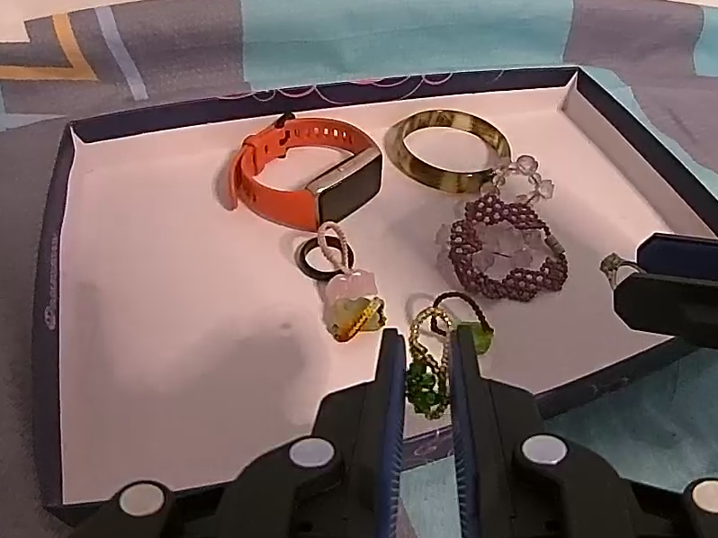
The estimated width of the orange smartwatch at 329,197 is 6.7 cm.
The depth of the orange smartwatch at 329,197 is 23.0 cm.
